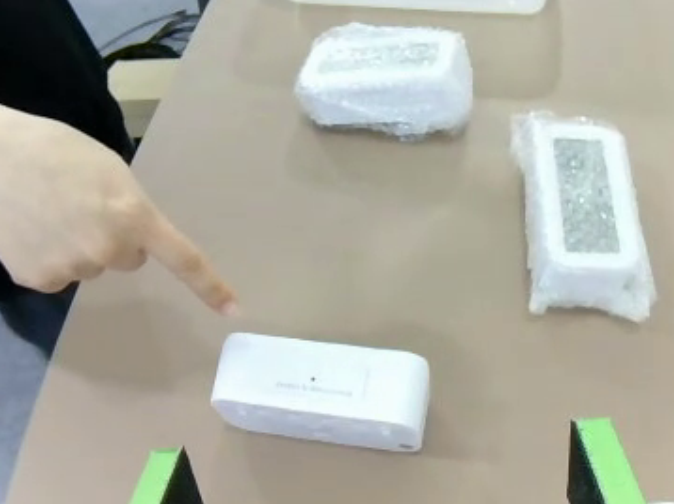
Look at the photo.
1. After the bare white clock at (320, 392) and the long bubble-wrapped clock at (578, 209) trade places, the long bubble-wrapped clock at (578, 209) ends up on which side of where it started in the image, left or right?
left
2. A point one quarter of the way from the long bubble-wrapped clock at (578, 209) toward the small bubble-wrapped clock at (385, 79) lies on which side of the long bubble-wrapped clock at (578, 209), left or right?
left
